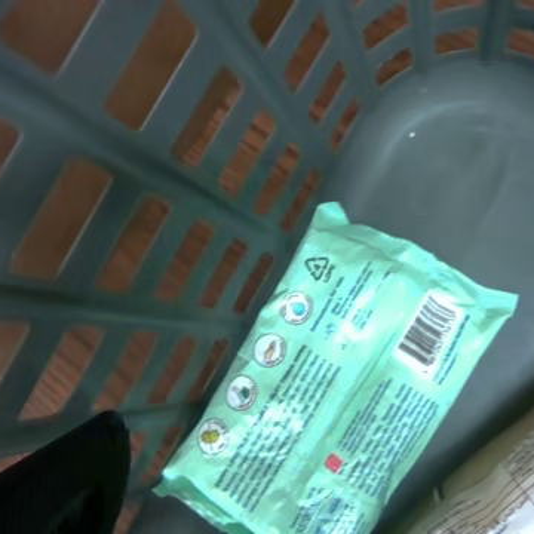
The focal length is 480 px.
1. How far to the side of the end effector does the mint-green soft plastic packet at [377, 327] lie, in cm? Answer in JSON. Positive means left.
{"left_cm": -1.6}
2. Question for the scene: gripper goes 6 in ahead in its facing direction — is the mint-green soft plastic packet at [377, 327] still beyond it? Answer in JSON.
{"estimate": false}
